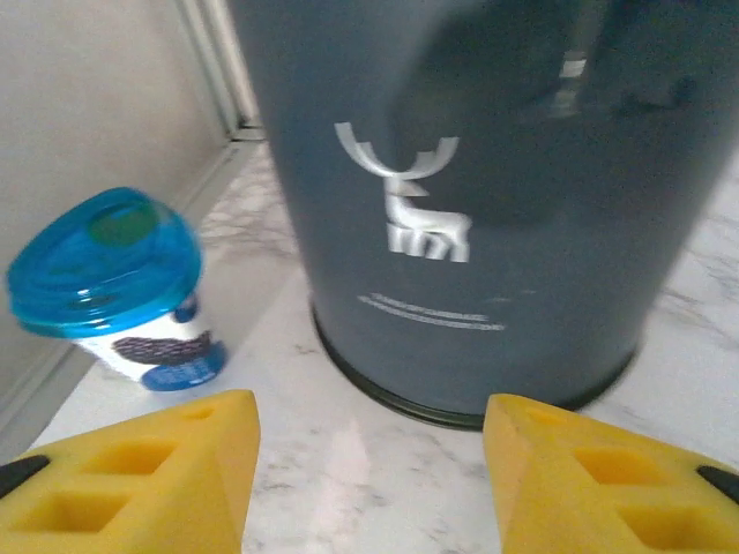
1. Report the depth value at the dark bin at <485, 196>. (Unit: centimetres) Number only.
14.1
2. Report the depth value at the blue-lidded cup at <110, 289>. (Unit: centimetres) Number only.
22.4
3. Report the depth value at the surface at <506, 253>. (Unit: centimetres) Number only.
15.8
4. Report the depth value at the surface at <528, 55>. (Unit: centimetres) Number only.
10.8
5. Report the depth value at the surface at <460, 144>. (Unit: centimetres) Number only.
12.9
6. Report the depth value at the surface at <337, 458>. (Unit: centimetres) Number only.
25.7
